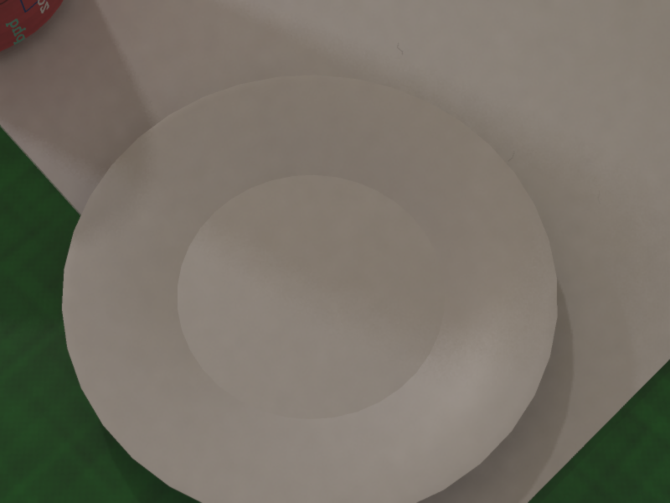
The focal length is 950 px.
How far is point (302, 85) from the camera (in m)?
0.34
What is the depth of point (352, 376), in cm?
30.3
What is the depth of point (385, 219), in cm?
32.9
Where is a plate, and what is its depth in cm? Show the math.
Pixel: (309, 296)
Endpoints: (63, 289), (556, 289)
Size in the image = 556 - 63 = 493 px
Actual size ≈ 15.8 cm
Depth = focal length · actual size / size in the image = 950 · 15.8 / 493 = 30.4 cm
